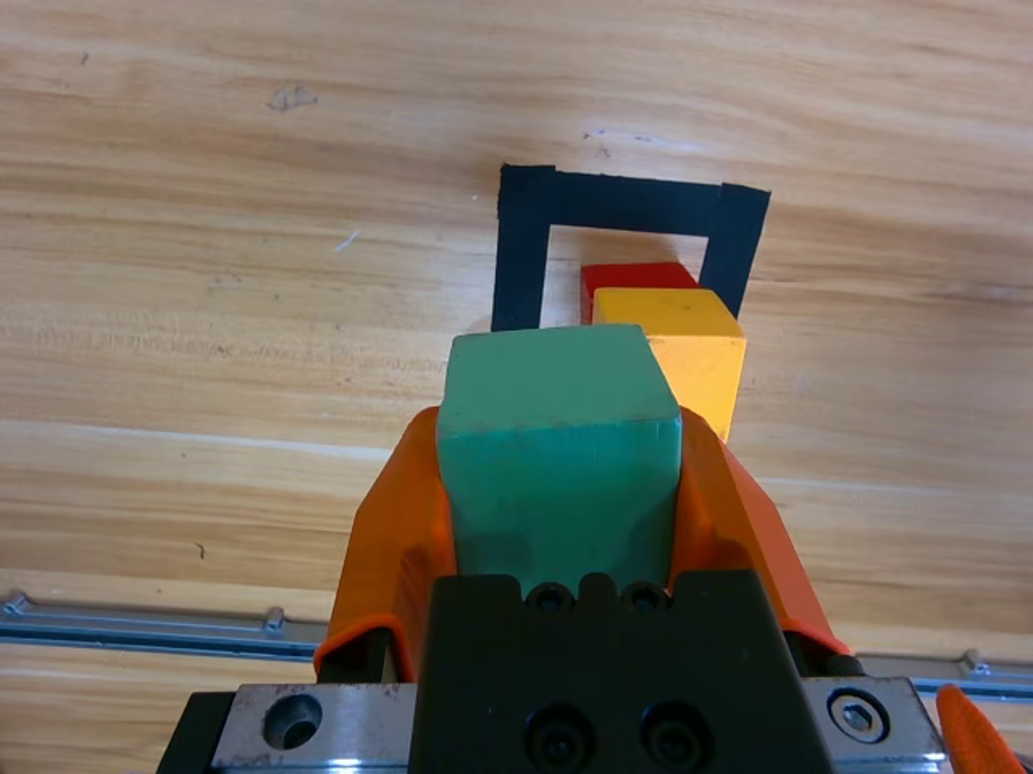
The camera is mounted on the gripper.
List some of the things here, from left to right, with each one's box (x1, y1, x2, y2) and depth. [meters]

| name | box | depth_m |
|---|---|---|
| metal rail | [0, 592, 1033, 703] | 0.330 |
| red block | [581, 261, 699, 324] | 0.241 |
| yellow block | [592, 287, 746, 440] | 0.183 |

